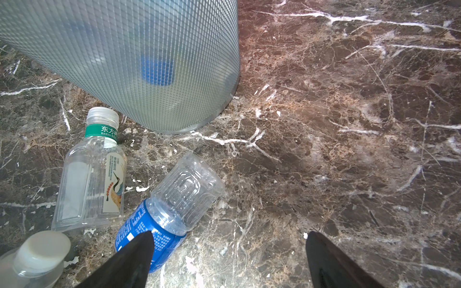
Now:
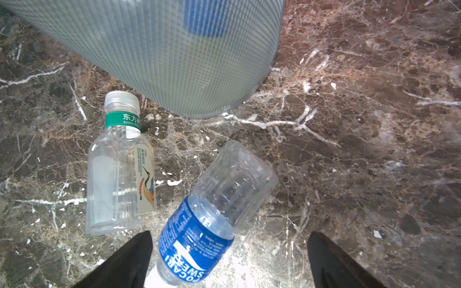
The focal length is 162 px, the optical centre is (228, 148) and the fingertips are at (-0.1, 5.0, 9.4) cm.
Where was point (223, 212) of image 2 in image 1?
[173, 210]
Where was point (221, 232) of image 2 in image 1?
[170, 227]
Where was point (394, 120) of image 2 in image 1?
[322, 143]
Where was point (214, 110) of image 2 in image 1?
[182, 128]
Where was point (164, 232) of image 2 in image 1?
[121, 227]
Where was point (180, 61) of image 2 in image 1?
[150, 87]
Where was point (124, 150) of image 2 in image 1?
[101, 158]
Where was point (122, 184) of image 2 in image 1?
[93, 189]
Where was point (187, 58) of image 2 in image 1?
[156, 85]
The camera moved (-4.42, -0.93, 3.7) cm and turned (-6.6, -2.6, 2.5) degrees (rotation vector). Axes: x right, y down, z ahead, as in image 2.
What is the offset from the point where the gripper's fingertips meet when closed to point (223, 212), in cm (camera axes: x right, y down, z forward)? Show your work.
In image 1: (173, 210)
Lens distortion: small
Corrected for the turn = (173, 210) rotated by (6.6, 2.6, -2.5) degrees = (185, 191)
Shift in x = 185 - 223 = -38 px
Pixels from centre = 185 - 228 = -43 px
Depth = (focal length * move right - pixels from centre * move ahead) / shift = (162 * (-4.42) - (-43) * 3.7) / (-38) = (-716.04 - (-159.1)) / (-38) = -556.94 / (-38) = 14.7 cm
Right of the camera ~ -0.5 cm
Down from the camera ~ 5.4 cm
From the fingertips = (right, down, depth) - fingertips = (-0.5, 5.4, 14.7) - (-0.1, 5.0, 9.4) = (-0.4, 0.4, 5.3) cm
Is that point where the fingertips would close? no
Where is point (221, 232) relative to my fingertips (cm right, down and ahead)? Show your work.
In image 1: (170, 227)
Lens distortion: small
Corrected for the turn = (170, 227) rotated by (6.6, 2.6, -2.5) degrees = (184, 206)
Shift in x = 184 - 221 = -37 px
Pixels from centre = 184 - 228 = -44 px
Depth = (focal length * move right - pixels from centre * move ahead) / shift = (162 * (-4.42) - (-44) * 3.7) / (-37) = (-716.04 - (-162.8)) / (-37) = -553.24 / (-37) = 15.0 cm
Right of the camera ~ -0.6 cm
Down from the camera ~ 7.2 cm
From the fingertips = (right, down, depth) - fingertips = (-0.6, 7.2, 15.0) - (-0.1, 5.0, 9.4) = (-0.5, 2.2, 5.6) cm
Is that point where the fingertips would close? no
